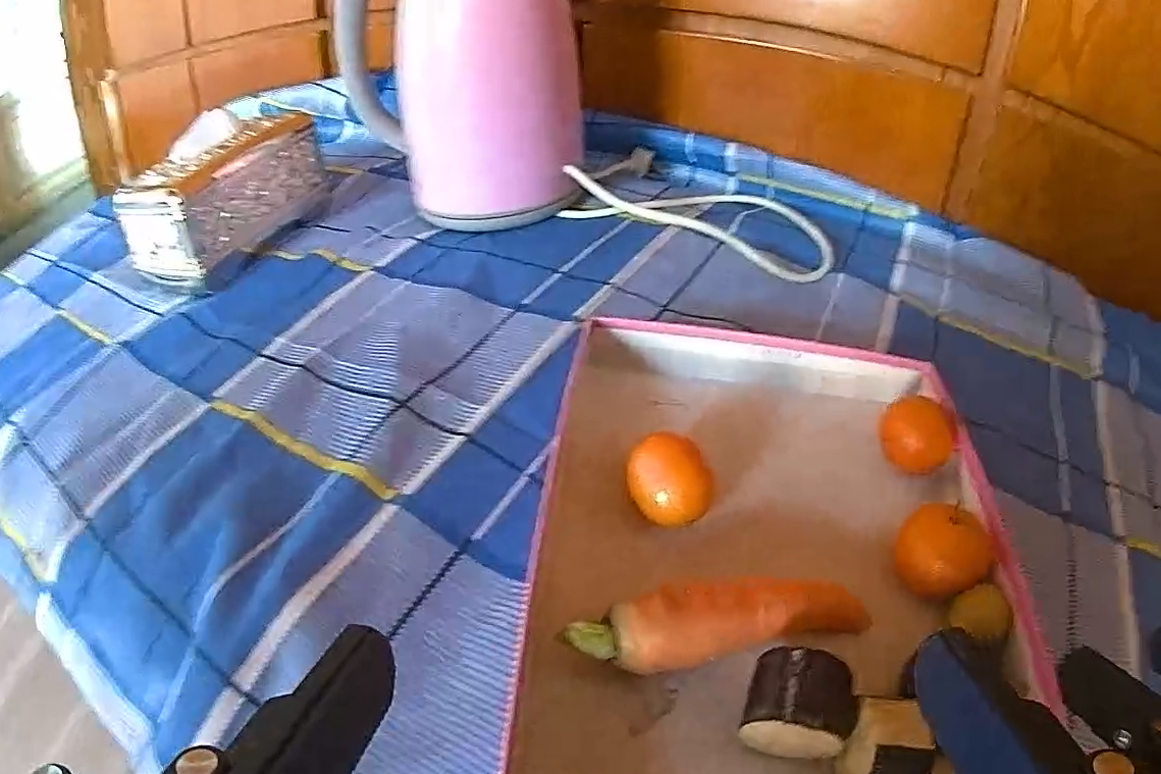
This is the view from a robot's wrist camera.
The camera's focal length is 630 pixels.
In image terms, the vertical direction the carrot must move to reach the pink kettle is up.
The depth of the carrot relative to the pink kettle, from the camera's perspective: closer.
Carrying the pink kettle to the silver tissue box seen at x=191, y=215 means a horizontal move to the left in the frame.
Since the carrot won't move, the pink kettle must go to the right in the image to meet it.
